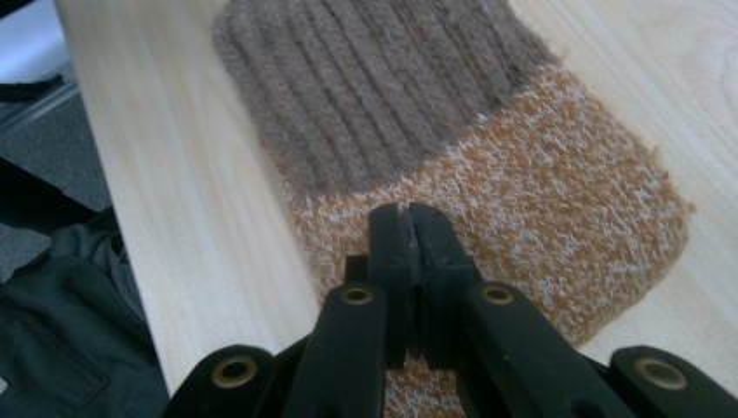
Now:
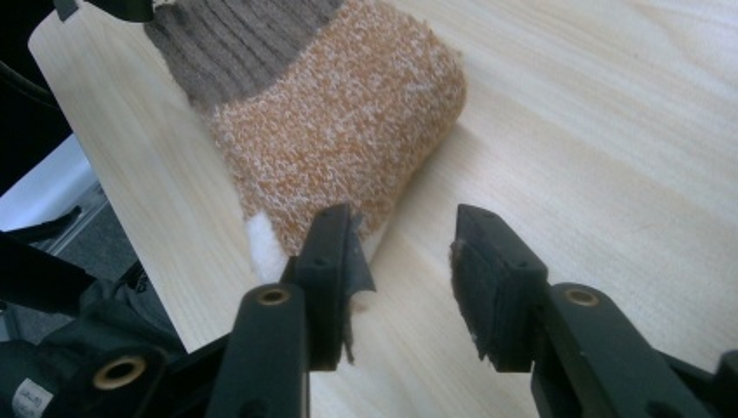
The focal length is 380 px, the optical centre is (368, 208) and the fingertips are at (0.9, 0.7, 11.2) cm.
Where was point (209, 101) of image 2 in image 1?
[297, 182]
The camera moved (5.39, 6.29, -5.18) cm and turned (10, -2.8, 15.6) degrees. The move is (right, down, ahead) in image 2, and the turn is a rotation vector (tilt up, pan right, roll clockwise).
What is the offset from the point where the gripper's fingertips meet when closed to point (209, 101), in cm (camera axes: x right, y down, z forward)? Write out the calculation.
Same point in image 1: (297, 182)
Lens distortion: small
Without the rotation = (297, 182) rotated by (-10, 2.8, -15.6) degrees = (320, 265)
Shift in y = 265 - 101 = 164 px
Pixels from centre = 265 - 208 = 57 px
Depth = (focal length · move down - pixels from centre · move ahead) / shift = (380 · 6.29 - 57 · (-5.18)) / 164 = (2390.2 - (-295.26)) / 164 = 2685.46 / 164 = 16.4 cm
Right of the camera = (x - centre x) · depth / focal length = (209 - 368) · 16.4 / 380 = -6.9 cm
Down from the camera = (y - centre y) · depth / focal length = (101 - 208) · 16.4 / 380 = -4.6 cm
Offset = (right, down, depth) - fingertips = (-6.9, -4.6, 16.4) - (0.9, 0.7, 11.2) = (-7.8, -5.3, 5.2) cm
Is that point where the fingertips would close? no
